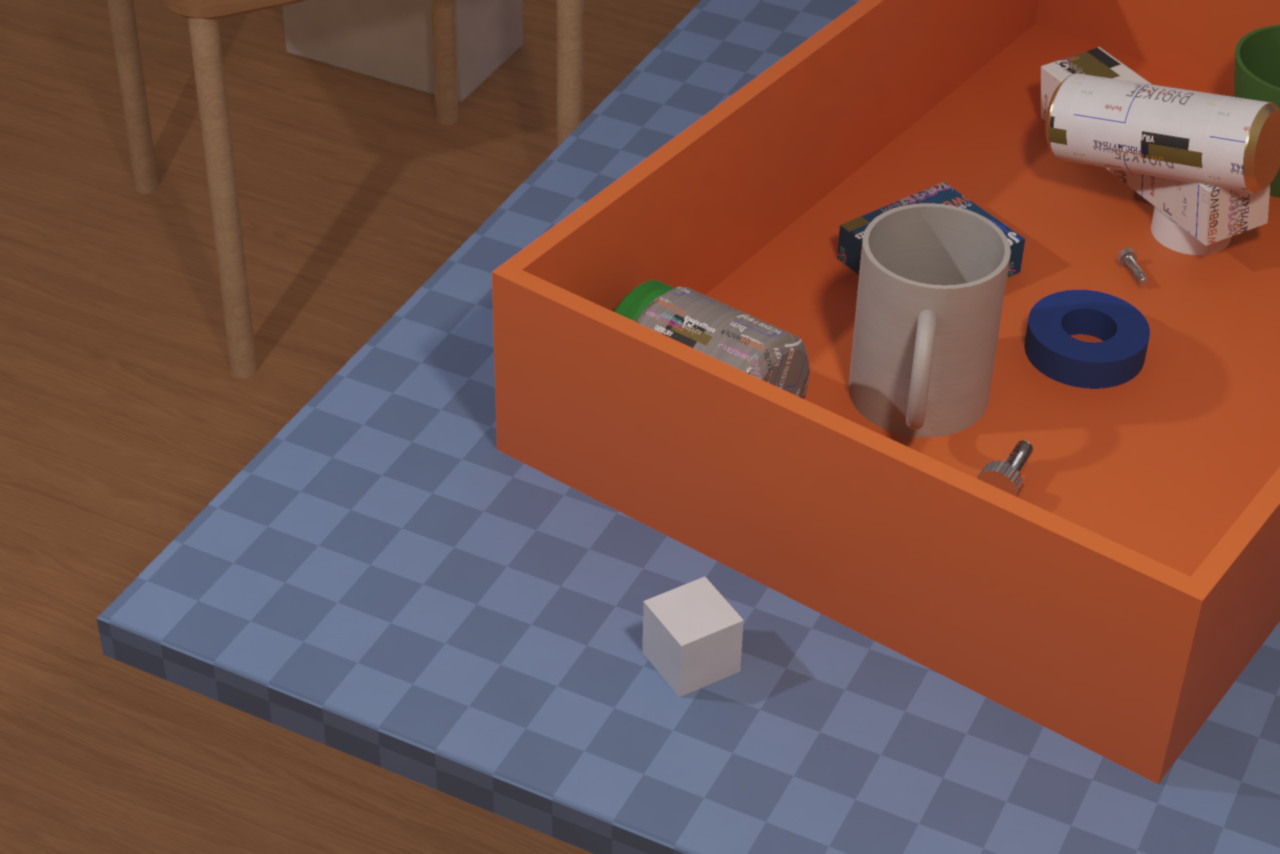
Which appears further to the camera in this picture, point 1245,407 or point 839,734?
point 1245,407

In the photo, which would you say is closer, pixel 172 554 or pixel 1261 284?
pixel 172 554

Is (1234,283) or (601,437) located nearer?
(601,437)

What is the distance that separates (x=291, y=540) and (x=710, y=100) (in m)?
0.496

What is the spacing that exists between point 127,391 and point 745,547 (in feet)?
4.558

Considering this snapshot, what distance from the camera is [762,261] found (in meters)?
1.401

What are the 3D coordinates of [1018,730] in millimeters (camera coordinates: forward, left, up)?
(1112, -182, -146)

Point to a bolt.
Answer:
(1130, 262)

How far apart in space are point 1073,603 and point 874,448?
0.117 meters

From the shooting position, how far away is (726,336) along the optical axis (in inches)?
47.93

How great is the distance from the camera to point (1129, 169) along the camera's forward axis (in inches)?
54.52

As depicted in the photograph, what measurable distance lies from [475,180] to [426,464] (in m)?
1.530

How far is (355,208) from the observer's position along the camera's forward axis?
2700 mm

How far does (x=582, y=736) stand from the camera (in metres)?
1.104

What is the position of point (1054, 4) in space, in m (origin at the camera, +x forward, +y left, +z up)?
(1.610, -0.289, 0.295)

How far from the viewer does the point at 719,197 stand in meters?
1.339

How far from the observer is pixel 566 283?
123.4 cm

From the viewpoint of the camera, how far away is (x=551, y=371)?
120.1cm
